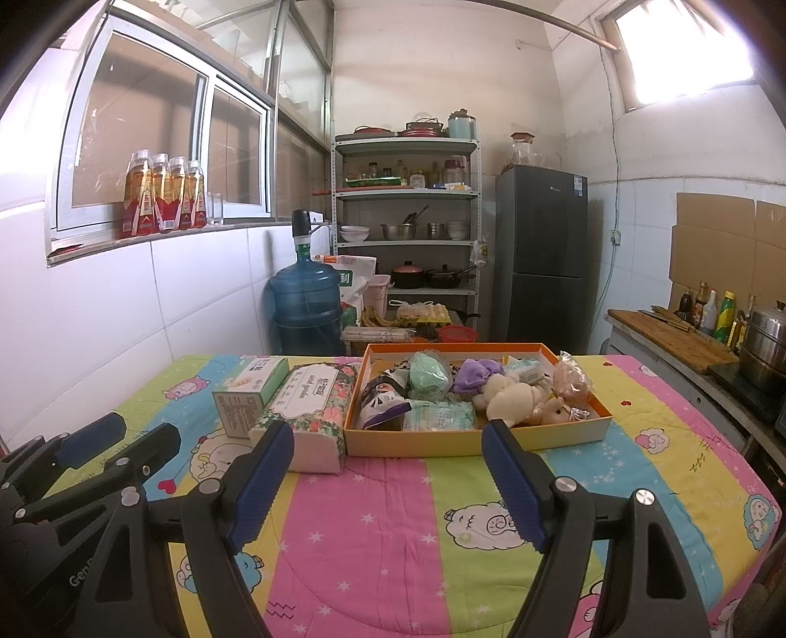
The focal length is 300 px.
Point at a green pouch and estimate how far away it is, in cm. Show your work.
Position in the image: (429, 378)
Endpoints: (409, 376), (452, 376)
Span in pixels = 452 - 409 = 43 px
Actual span ≈ 5.0 cm
Distance from the camera = focal length · actual span / span in pixels = 300 · 5.0 / 43 = 34.9 cm
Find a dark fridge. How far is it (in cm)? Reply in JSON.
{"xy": [541, 255], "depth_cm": 172.3}
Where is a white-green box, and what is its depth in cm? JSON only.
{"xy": [248, 395], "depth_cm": 29.0}
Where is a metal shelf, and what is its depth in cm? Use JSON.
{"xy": [407, 243], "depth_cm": 197.6}
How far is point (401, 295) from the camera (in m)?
2.146
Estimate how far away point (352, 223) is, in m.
2.209
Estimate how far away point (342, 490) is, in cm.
24.9
